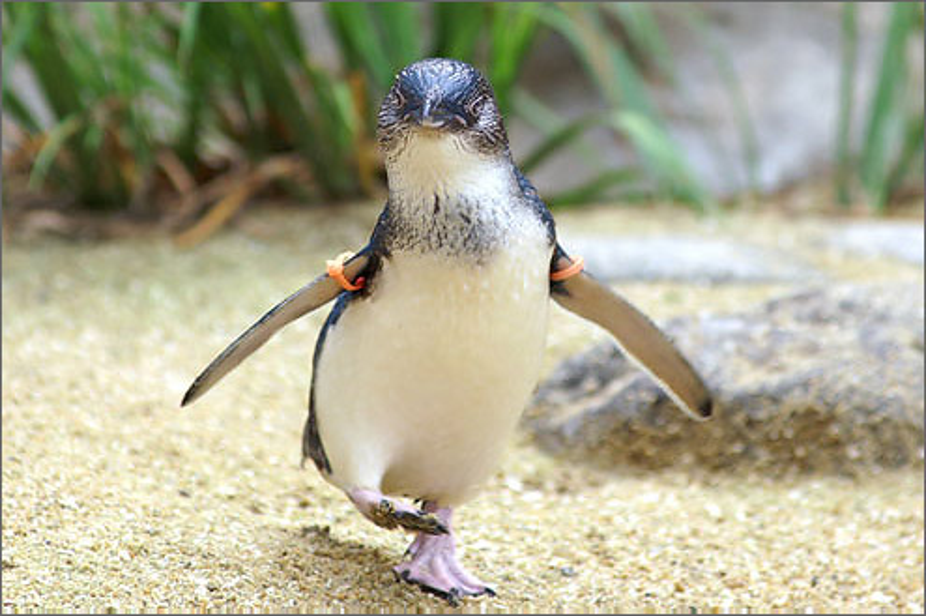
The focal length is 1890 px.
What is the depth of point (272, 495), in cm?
134.9
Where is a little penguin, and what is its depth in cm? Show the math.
Position in the image: (444, 324)
Edge pixels: (403, 579), (481, 77)
Size in the image = sqrt((481 - 403)**2 + (579 - 77)**2) = 508 px
Real size ~ 30.0 cm
Distance from the camera = focal length * real size / size in the image = 1890 * 30.0 / 508 = 111.6 cm
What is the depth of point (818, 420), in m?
1.535
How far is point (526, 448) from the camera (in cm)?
157.2
